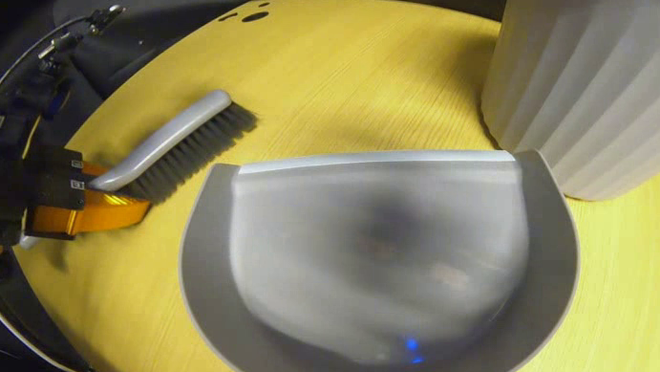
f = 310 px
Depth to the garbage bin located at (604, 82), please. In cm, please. 10.6 cm
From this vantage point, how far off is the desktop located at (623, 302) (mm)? 146 mm
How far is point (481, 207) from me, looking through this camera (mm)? 162 mm
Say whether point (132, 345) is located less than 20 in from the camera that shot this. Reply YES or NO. YES
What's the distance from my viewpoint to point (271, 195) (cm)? 18.8 cm
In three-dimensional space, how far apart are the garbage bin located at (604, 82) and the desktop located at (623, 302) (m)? 0.203 m
